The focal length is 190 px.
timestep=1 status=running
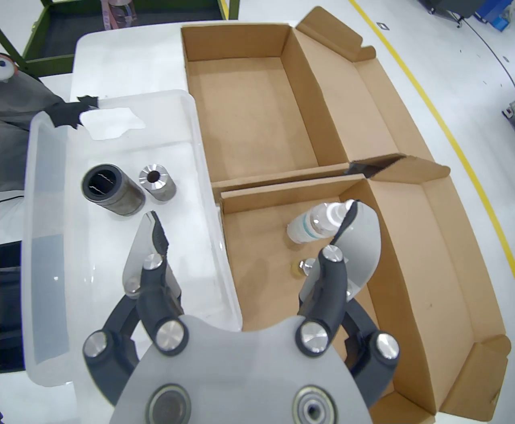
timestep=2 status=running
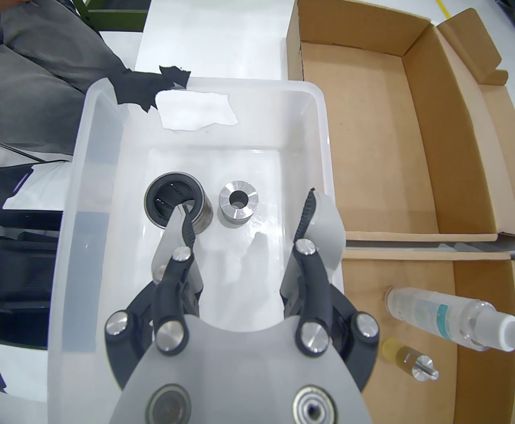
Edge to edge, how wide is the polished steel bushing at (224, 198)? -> 1.5 inches
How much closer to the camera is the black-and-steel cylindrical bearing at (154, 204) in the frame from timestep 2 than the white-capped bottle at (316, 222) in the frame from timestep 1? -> 2.1 inches
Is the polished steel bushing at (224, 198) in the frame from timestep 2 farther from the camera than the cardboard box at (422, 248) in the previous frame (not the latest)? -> no
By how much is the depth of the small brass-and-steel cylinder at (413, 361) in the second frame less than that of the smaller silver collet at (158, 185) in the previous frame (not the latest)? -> 3.4 inches
